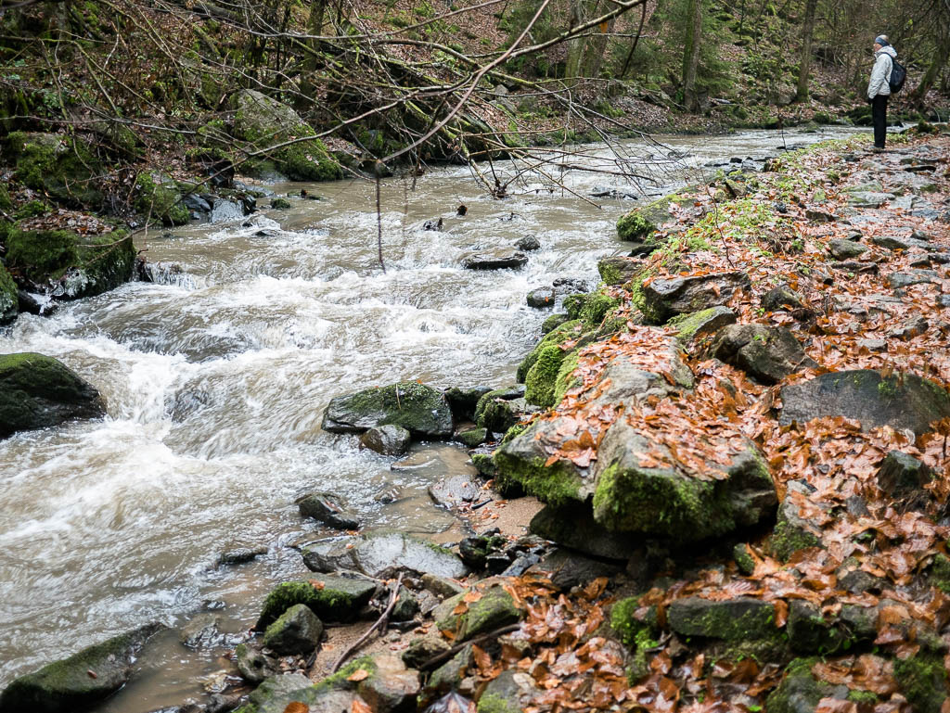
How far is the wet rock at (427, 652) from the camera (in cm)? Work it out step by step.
Opposite edges: (404, 662), (441, 638)
Physical size: about 22.9 cm
Size in pixels = sqrt((441 - 404)^2 + (662 - 638)^2) = 44 px
Focal length: about 680 px
Distance from the camera = focal length * physical size / size in pixels = 680 * 22.9 / 44 = 353.9 cm
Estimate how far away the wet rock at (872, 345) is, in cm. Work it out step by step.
Opposite edges: (858, 344), (887, 345)
Physical size: about 20.9 cm
Size in pixels = sqrt((887 - 858)^2 + (345 - 344)^2) = 29 px
Distance from the camera = focal length * physical size / size in pixels = 680 * 20.9 / 29 = 490.1 cm
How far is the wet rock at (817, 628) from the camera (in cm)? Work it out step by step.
Opposite edges: (787, 636), (850, 636)
Physical size: about 25.5 cm
Size in pixels = 850 - 787 = 63 px
Distance from the camera = focal length * physical size / size in pixels = 680 * 25.5 / 63 = 275.2 cm
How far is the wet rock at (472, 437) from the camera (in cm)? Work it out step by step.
Opposite edges: (454, 440), (487, 430)
Physical size: about 34.6 cm
Size in pixels = sqrt((487 - 454)^2 + (440 - 430)^2) = 34 px
Distance from the camera = focal length * physical size / size in pixels = 680 * 34.6 / 34 = 692.0 cm
